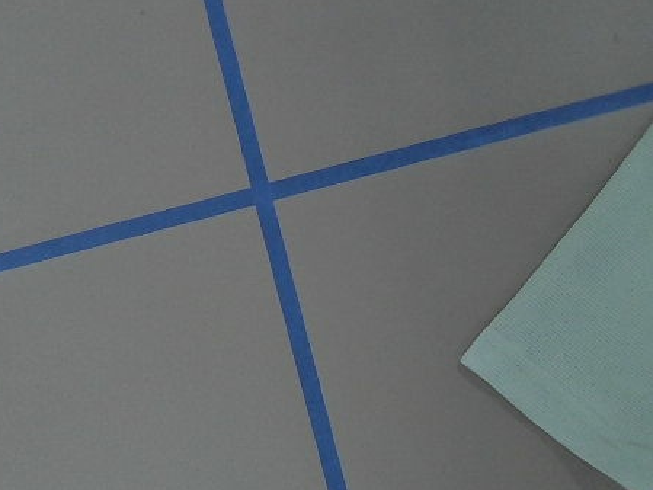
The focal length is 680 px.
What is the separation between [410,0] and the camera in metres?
0.38

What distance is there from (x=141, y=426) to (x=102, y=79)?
7.48 inches

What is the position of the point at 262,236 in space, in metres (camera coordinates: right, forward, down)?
(-0.035, 0.363, -0.005)

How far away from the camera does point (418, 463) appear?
358 millimetres

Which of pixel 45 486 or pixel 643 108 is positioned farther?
pixel 643 108

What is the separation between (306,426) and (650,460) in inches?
7.05

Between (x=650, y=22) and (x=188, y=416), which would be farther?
(x=650, y=22)

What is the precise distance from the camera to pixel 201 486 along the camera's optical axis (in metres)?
0.35

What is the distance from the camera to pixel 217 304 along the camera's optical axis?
36.0cm

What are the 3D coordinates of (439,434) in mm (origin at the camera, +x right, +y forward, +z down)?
(60, 359, 100)

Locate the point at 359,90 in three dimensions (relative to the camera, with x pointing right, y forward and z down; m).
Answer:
(0.018, 0.371, -0.083)

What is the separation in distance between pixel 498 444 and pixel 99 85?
0.946 feet

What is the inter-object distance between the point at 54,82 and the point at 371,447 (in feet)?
0.86

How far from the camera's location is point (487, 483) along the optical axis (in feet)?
1.17

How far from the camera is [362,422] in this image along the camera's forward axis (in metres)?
0.36

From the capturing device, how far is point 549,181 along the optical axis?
0.37 m

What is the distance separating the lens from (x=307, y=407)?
1.171 ft

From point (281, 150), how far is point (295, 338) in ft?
0.33

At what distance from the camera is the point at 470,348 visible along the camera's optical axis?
1.182 feet

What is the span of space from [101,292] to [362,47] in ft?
0.64
